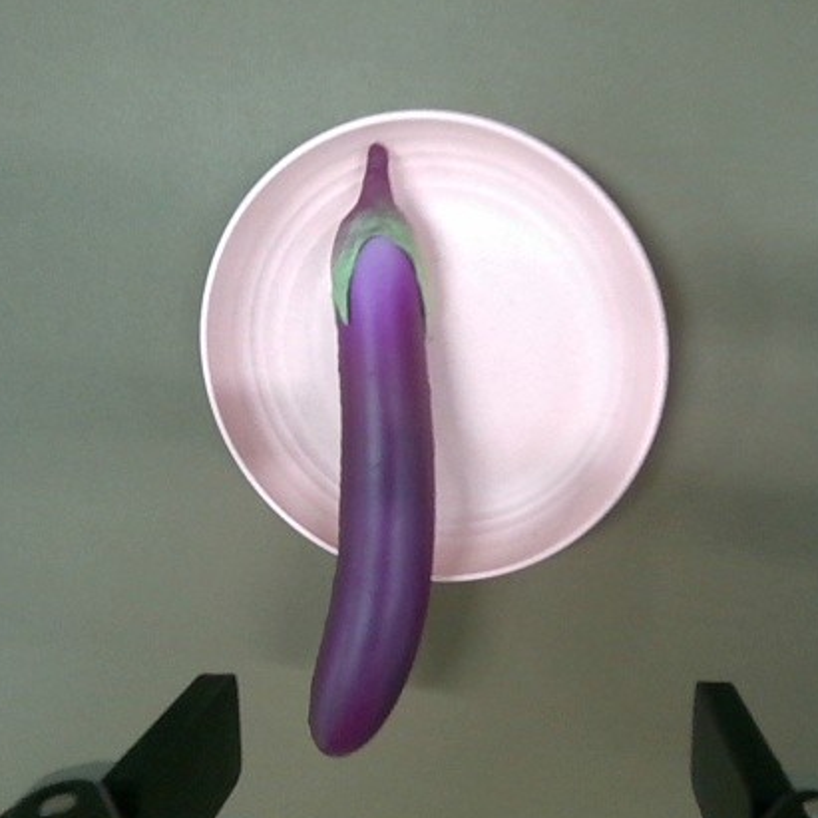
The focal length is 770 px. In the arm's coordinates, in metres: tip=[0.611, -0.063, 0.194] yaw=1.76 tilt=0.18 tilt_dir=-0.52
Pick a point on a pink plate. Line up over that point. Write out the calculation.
Pink plate: at (550, 347)
Going straight down, the gripper lands at: (542, 478)
Error right in the picture ≈ 0.004 m
Error up in the picture ≈ 0.058 m
Picture right, in the arm's axes = (cos(yaw), sin(yaw)) = (cos(1.76), sin(1.76)) = (-0.188, 0.982)
Picture up, in the arm's axes = (-sin(yaw), cos(yaw)) = (-0.982, -0.188)
Move = error right × picture right + error up × picture up = 0.004 × (-0.188, 0.982) + 0.058 × (-0.982, -0.188) = (-0.058, -0.007) m
New position = tip + move = (0.611, -0.063) + (-0.058, -0.007) = (0.553, -0.070) m
Distance to move = √((-0.058)² + (-0.007)²) = 0.058 m
Lined up already (within 0.02 m)? 0.058 ≥ 0.02, so no
